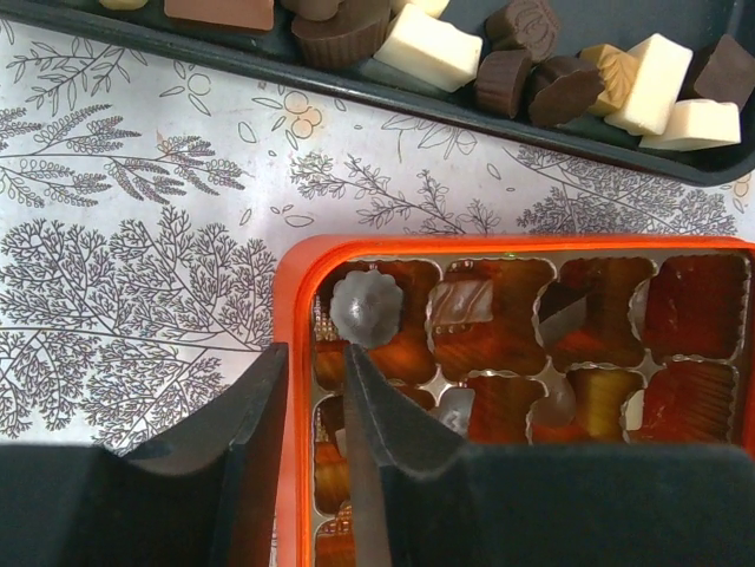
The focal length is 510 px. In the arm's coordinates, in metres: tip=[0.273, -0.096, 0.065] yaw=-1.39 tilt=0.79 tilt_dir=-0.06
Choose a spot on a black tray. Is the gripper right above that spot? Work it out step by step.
Black tray: at (228, 52)
Where the gripper would land: (315, 352)
Gap right in the picture ≈ -0.022 m
Gap up in the picture ≈ 0.095 m
Picture right, in the arm's axes = (cos(yaw), sin(yaw)) = (cos(-1.39), sin(-1.39)) = (0.180, -0.984)
Picture up, in the arm's axes = (-sin(yaw), cos(yaw)) = (0.984, 0.180)
Move = gap right × picture right + gap up × picture up = -0.022 × (0.180, -0.984) + 0.095 × (0.984, 0.180) = (0.090, 0.039) m
Goal = tip + move = (0.273, -0.096) + (0.090, 0.039) = (0.363, -0.057) m
Length of the move = √(0.090² + 0.039²) = 0.098 m
Lined up (within 0.02 m)? 0.098 ≥ 0.02, so no
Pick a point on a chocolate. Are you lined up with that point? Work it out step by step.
Chocolate: at (520, 26)
Where the gripper would land: (315, 352)
Gap right in the picture ≈ 0.089 m
Gap up in the picture ≈ 0.114 m
Picture right, in the arm's axes = (cos(yaw), sin(yaw)) = (cos(-1.39), sin(-1.39)) = (0.180, -0.984)
Picture up, in the arm's axes = (-sin(yaw), cos(yaw)) = (0.984, 0.180)
Move = gap right × picture right + gap up × picture up = 0.089 × (0.180, -0.984) + 0.114 × (0.984, 0.180) = (0.128, -0.067) m
Goal = tip + move = (0.273, -0.096) + (0.128, -0.067) = (0.401, -0.163) m
Length of the move = √(0.128² + (-0.067)²) = 0.144 m
Lined up (within 0.02 m)? 0.144 ≥ 0.02, so no
